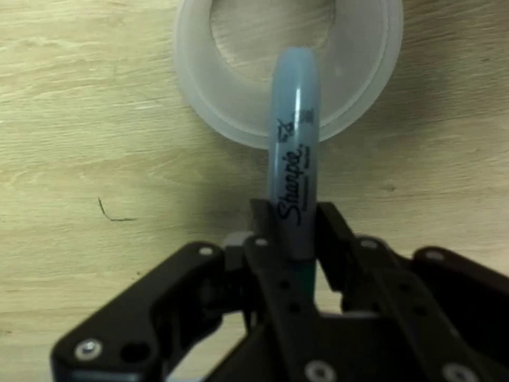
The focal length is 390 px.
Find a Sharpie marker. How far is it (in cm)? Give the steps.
Position in the image: (294, 97)
Opposite edges: (268, 169), (316, 170)
Apparent span = √((316 − 268)² + (170 − 169)²) = 48 px
Actual span ≈ 1.9 cm
Depth = focal length × actual span ÷ apparent span = 390 × 1.9 ÷ 48 = 15.4 cm
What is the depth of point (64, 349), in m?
0.081
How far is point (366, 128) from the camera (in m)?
0.300
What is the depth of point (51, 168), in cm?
32.8
